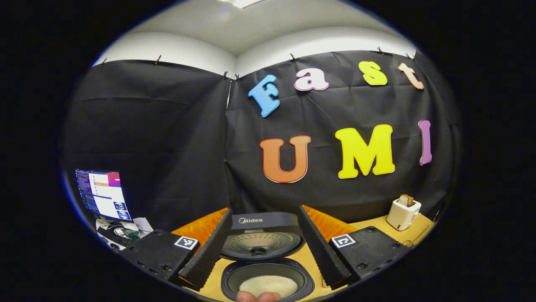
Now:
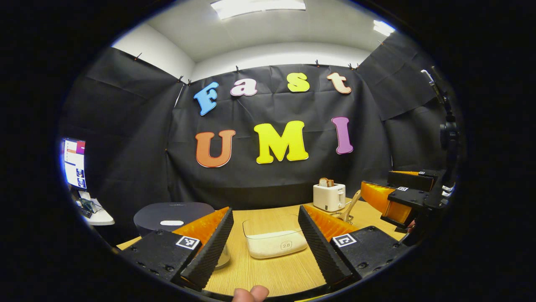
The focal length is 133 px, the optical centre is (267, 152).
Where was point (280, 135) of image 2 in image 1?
[367, 143]
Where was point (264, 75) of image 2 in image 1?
[330, 63]
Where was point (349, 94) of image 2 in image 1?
[423, 90]
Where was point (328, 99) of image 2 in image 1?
[408, 95]
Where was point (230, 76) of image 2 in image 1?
[287, 66]
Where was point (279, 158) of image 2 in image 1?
[365, 172]
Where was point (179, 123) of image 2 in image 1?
[235, 127]
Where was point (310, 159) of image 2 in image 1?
[395, 172]
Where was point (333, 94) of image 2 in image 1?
[411, 90]
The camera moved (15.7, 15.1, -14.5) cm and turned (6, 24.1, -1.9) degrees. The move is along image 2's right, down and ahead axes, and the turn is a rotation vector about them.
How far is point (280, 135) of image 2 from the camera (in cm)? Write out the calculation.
In image 1: (367, 143)
Lens distortion: too large to triangulate
Depth by eye ≈ 83.7 cm
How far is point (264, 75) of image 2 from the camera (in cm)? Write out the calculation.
In image 1: (330, 63)
Lens distortion: too large to triangulate
Depth by eye ≈ 93.7 cm
